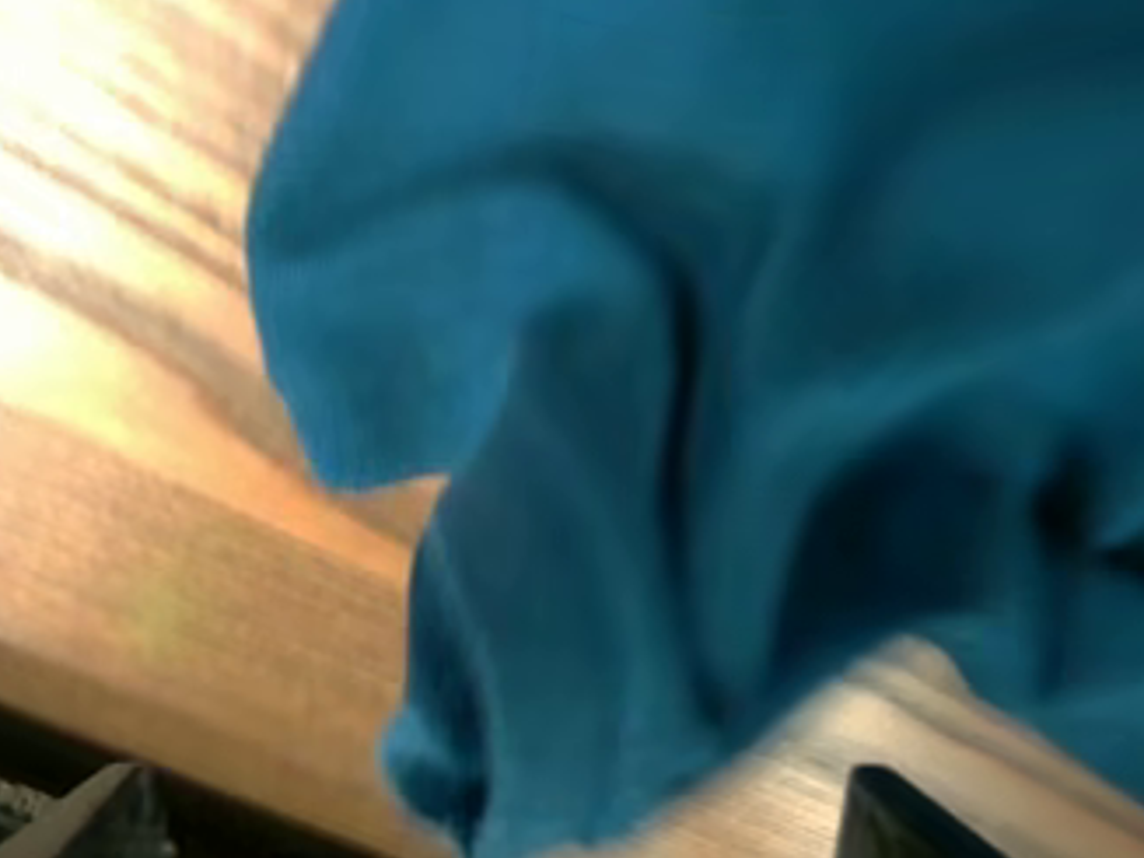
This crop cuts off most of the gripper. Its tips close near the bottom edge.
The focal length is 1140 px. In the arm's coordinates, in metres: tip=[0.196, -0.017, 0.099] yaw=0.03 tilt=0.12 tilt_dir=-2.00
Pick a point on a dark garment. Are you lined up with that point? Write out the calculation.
Dark garment: at (939, 211)
Where the gripper would land: (542, 268)
Offset right in the picture ~ 0.063 m
Offset up in the picture ~ 0.011 m
Picture right, in the arm's axes = (cos(yaw), sin(yaw)) = (cos(0.03), sin(0.03)) = (1.000, 0.030)
Picture up, in the arm's axes = (-sin(yaw), cos(yaw)) = (-0.030, 1.000)
Move = offset right * picture right + offset up * picture up = 0.063 * (1.000, 0.030) + 0.011 * (-0.030, 1.000) = (0.063, 0.013) m
Target = tip + move = (0.196, -0.017) + (0.063, 0.013) = (0.259, -0.004) m
Length of the move = sqrt(0.063**2 + 0.013**2) = 0.064 m
Lined up (within 0.02 m)? 0.064 >= 0.02, so no
